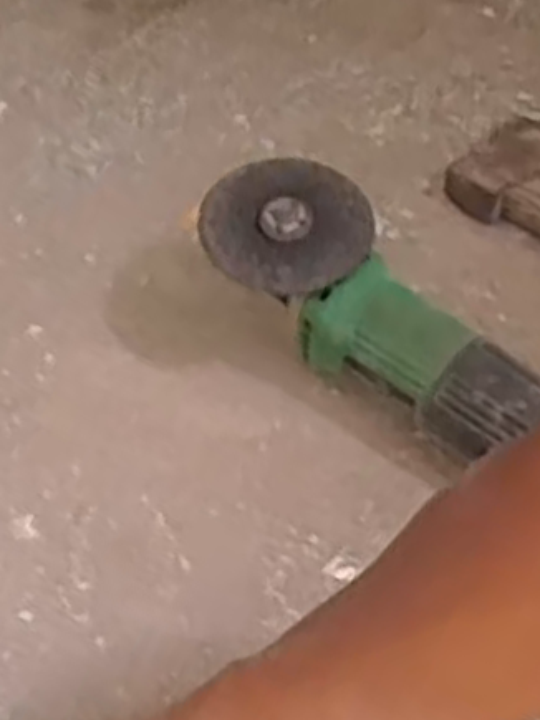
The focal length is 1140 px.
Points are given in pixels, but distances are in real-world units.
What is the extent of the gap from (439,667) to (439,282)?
38.7cm

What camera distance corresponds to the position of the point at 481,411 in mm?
598

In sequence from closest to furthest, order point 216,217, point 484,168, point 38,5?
point 216,217 → point 484,168 → point 38,5

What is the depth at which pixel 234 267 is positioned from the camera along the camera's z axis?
2.080 feet

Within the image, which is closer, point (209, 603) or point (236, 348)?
point (209, 603)

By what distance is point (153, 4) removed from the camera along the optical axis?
905 mm

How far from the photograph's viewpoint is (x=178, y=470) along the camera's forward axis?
0.641 m

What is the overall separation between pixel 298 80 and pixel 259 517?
0.358 metres

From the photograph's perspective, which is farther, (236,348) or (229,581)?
(236,348)

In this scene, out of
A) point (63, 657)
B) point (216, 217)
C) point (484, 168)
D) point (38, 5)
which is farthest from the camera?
point (38, 5)

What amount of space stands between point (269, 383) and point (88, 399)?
0.107m

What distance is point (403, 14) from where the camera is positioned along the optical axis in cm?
87.7

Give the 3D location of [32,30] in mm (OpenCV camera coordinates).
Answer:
(-188, -260, 885)

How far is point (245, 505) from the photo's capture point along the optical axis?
2.054 ft

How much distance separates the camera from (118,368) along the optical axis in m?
0.688

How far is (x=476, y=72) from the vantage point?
837 millimetres

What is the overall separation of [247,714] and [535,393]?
0.266 metres

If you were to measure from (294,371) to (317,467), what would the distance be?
0.214 ft

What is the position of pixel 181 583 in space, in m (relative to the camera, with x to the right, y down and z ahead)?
(-0.046, 0.116, 0.605)

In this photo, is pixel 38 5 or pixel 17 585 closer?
pixel 17 585

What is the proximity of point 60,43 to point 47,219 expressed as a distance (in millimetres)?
185

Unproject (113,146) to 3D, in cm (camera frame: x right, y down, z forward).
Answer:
(-11.1, -15.2, 80.1)

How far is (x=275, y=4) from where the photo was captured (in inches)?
34.60
